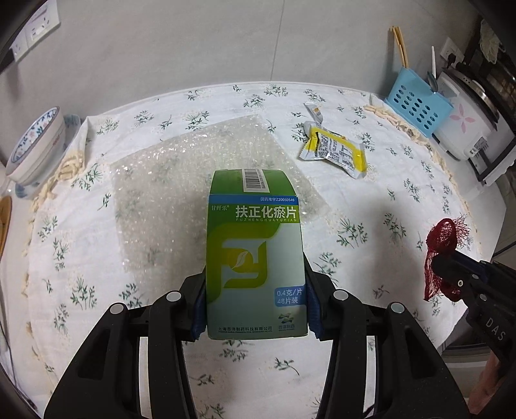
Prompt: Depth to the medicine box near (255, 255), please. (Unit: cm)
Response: Approximately 9.2 centimeters

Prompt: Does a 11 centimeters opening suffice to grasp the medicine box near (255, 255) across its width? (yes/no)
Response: Yes

